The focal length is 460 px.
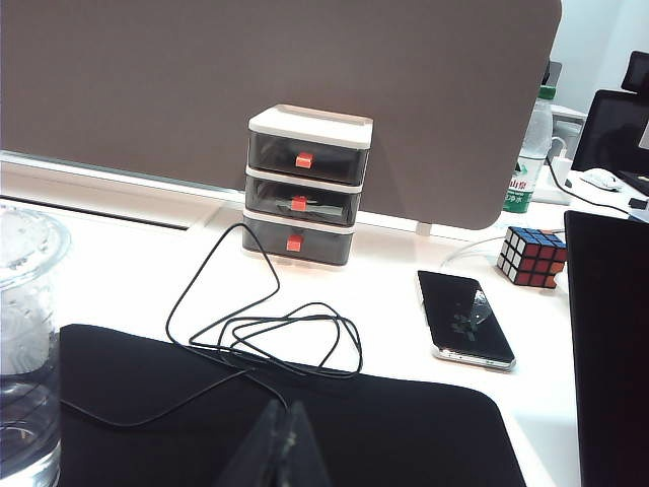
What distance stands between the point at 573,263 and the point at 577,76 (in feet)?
13.182

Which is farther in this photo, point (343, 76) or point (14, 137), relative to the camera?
point (14, 137)

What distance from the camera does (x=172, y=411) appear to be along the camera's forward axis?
12.16 inches

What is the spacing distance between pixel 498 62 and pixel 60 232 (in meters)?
0.543

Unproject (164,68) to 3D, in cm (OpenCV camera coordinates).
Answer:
(-22.5, -23.6, 63.1)

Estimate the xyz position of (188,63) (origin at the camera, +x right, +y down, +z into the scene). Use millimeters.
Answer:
(-191, -240, 624)

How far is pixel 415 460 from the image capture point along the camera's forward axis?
0.301 metres

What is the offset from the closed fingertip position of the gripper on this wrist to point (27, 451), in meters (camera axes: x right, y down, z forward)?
(-0.131, 0.060, 0.117)

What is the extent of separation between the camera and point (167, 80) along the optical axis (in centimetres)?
63.7

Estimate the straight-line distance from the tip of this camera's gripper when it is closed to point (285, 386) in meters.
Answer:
0.261

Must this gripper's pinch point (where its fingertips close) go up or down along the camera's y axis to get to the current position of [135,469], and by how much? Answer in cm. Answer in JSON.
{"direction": "down", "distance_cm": 9.3}

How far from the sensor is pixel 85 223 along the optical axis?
0.563m

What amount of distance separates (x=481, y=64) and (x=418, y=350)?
378 millimetres

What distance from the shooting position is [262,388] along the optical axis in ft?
1.116

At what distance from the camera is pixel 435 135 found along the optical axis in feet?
2.050

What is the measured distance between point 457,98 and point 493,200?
0.497ft

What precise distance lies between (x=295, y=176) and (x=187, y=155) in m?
0.257

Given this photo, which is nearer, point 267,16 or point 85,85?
point 267,16

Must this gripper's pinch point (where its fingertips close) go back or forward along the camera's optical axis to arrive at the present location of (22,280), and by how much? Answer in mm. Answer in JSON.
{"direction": "forward", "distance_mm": 85}

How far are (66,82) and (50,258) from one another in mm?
577

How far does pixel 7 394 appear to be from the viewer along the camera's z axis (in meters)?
0.194

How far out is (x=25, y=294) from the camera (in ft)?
0.612

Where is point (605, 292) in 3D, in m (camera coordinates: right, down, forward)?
(0.198, 0.036, 0.332)

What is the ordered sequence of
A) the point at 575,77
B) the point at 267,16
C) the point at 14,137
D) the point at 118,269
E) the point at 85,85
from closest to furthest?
the point at 118,269 → the point at 267,16 → the point at 85,85 → the point at 14,137 → the point at 575,77

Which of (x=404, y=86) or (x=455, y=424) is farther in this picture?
(x=404, y=86)

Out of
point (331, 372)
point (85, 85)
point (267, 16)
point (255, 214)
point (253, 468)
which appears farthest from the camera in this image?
point (85, 85)

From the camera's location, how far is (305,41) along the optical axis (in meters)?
0.594
